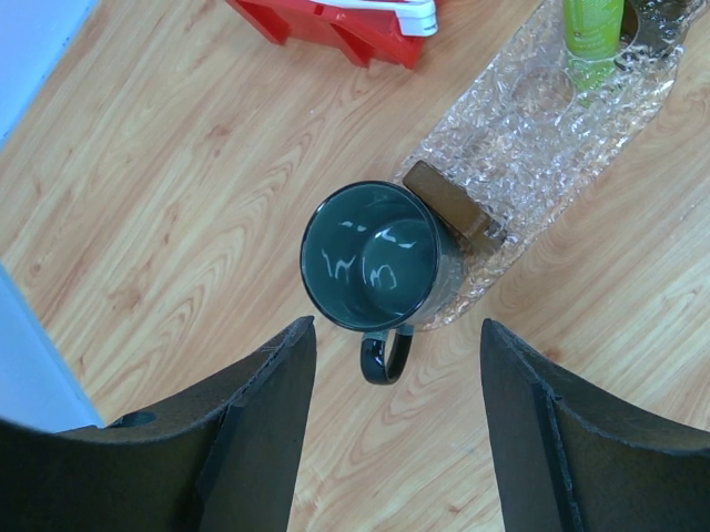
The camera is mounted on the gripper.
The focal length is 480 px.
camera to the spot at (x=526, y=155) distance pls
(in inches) I'd say 12.8 inches.
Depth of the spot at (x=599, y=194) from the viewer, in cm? About 31.6 centimeters.
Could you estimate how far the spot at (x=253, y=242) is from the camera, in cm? 43.5 centimeters from the camera.
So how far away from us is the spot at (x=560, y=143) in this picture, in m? 0.318 meters, roughly.
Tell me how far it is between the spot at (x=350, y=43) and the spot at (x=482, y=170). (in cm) About 14.2 centimeters, straight-line.
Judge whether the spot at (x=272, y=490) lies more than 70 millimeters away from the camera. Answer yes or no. yes
